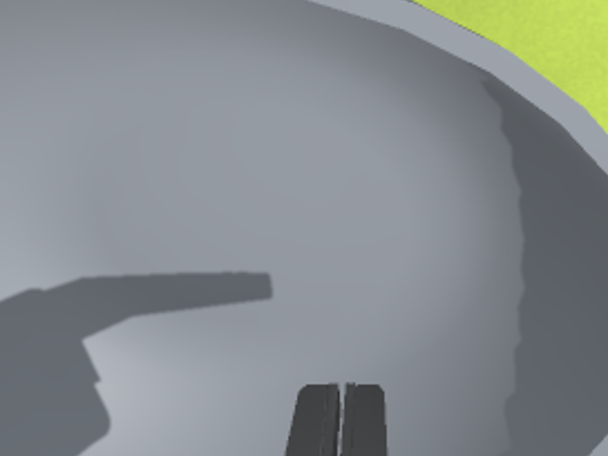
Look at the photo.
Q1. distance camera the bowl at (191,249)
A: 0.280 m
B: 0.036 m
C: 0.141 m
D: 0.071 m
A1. C

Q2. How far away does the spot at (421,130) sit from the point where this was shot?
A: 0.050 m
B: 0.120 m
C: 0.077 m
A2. B

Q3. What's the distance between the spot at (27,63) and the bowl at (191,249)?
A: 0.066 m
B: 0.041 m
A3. B

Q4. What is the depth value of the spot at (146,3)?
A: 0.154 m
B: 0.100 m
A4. B

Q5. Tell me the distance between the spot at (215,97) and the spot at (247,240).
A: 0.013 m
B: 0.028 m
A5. B

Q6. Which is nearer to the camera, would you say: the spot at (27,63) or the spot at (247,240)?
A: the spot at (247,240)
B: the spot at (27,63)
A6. B

